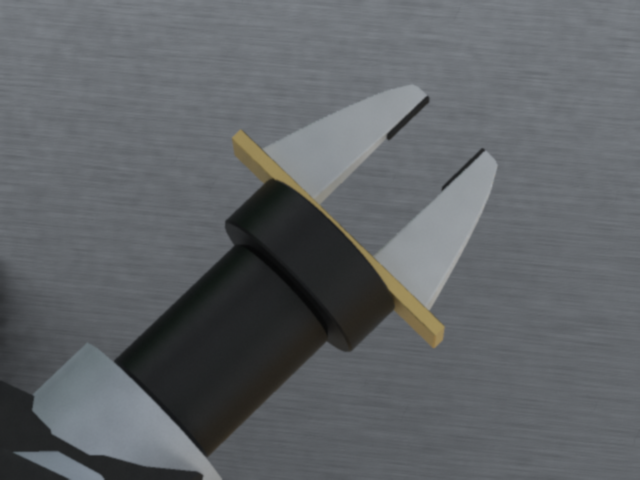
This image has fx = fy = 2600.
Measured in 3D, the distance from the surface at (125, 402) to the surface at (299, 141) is 5.4 inches.
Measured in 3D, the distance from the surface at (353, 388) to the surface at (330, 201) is 6.6 inches.
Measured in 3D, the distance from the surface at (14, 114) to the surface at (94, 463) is 47.7 inches.
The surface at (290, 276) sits 41.0 inches from the camera.
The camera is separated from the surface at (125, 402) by 40.1 inches.
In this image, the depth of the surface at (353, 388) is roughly 81.3 inches.
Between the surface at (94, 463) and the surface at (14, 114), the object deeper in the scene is the surface at (14, 114).
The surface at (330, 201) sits 84.2 inches from the camera.
